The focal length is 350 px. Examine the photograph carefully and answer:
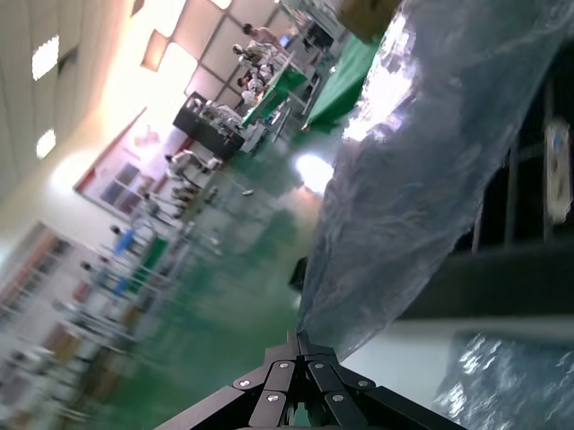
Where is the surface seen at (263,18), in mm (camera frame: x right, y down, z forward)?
(-432, -3940, 7054)

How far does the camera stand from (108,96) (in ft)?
25.729

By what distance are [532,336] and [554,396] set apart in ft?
0.235

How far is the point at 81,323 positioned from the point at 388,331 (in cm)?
663.2

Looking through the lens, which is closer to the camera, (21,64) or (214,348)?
(214,348)

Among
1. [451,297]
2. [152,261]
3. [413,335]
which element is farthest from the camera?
[152,261]

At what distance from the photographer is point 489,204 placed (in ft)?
1.561

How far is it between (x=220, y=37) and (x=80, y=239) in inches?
206.28

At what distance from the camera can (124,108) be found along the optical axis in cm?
801.9

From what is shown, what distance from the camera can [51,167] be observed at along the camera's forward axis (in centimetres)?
702.6

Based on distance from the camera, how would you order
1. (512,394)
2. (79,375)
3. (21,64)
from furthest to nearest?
(79,375), (21,64), (512,394)

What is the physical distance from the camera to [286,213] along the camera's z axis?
3702 mm

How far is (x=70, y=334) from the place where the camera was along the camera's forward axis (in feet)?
19.764

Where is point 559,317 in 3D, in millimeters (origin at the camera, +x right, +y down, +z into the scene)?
(323, 123, 410)

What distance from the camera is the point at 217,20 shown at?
7479mm

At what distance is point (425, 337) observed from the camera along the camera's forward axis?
54.5 cm

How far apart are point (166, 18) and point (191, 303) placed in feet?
21.048

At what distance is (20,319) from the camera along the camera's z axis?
20.488 ft

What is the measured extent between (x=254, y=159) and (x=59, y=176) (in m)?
4.023

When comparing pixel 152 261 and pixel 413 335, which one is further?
pixel 152 261

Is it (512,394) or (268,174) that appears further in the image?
(268,174)

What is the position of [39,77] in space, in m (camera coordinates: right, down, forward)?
(-3.628, -2.017, 5.158)

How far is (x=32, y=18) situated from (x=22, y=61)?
60.5 cm
